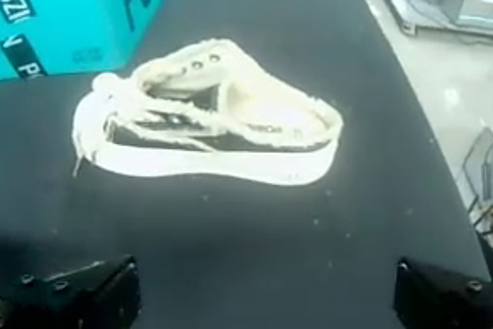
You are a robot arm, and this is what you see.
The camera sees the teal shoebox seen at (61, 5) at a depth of 361 millimeters.
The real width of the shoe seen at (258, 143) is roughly 118 millimeters.
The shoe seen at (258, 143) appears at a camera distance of 310 millimeters.
